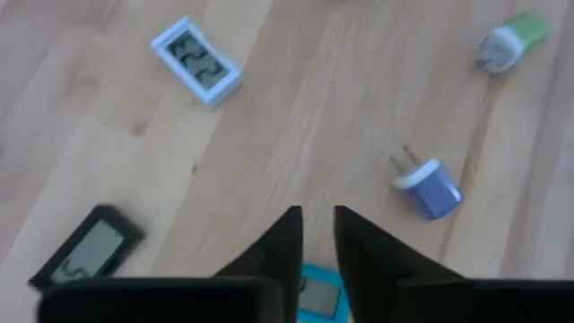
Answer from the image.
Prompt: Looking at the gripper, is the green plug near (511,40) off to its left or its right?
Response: right

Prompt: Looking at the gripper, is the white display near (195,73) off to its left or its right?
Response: left

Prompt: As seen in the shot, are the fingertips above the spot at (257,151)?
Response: no

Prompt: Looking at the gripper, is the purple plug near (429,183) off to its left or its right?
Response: right

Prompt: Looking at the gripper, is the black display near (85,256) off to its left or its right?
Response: left

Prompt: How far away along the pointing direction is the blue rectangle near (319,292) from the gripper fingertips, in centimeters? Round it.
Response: around 5 cm

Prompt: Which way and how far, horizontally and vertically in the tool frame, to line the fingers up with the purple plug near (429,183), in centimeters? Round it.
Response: 8 cm to the right / 2 cm down

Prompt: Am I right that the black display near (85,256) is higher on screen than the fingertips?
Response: no

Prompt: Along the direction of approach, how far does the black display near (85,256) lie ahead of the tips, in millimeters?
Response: around 54 mm

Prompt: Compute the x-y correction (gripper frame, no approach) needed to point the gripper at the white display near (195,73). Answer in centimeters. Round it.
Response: 8 cm to the left / 5 cm up

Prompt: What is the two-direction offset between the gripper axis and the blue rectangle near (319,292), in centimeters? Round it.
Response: 1 cm to the right / 9 cm down

